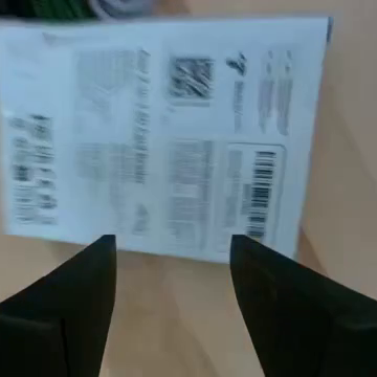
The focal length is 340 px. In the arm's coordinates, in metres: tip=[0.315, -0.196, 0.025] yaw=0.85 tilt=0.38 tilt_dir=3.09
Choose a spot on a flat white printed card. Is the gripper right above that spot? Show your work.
Flat white printed card: pixel (158, 141)
Going straight down, the gripper lands at: (184, 239)
Error right in the image ≈ -0.008 m
Error up in the image ≈ 0.036 m
Image right, in the arm's axes = (cos(yaw), sin(yaw)) = (cos(0.85), sin(0.85)) = (0.660, 0.751)
Image up, in the arm's axes = (-sin(yaw), cos(yaw)) = (-0.751, 0.660)
Move = error right * image right + error up * image up = -0.008 * (0.660, 0.751) + 0.036 * (-0.751, 0.660) = (-0.032, 0.018) m
Target = tip + move = (0.315, -0.196) + (-0.032, 0.018) = (0.283, -0.178) m
Length of the move = sqrt((-0.032)^2 + 0.018^2) = 0.037 m
Lined up (within 0.02 m)? 0.037 >= 0.02, so no
